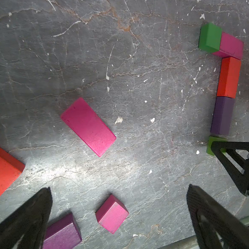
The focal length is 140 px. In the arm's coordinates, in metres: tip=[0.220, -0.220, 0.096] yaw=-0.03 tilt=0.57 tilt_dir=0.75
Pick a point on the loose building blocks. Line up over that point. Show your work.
Loose building blocks: at (89, 126)
Spot straight below the gripper: (91, 156)
Offset right in the picture ≈ -0.005 m
Offset up in the picture ≈ 0.036 m
Picture right, in the arm's axes = (cos(yaw), sin(yaw)) = (cos(-0.03), sin(-0.03)) = (1.000, -0.030)
Picture up, in the arm's axes = (-sin(yaw), cos(yaw)) = (0.030, 1.000)
Move = offset right · picture right + offset up · picture up = -0.005 · (1.000, -0.030) + 0.036 · (0.030, 1.000) = (-0.004, 0.036) m
Goal = tip + move = (0.220, -0.220) + (-0.004, 0.036) = (0.216, -0.184) m
Distance to move = √((-0.004)² + 0.036²) = 0.036 m
Lined up to begin with (within 0.02 m)? 0.036 ≥ 0.02, so no
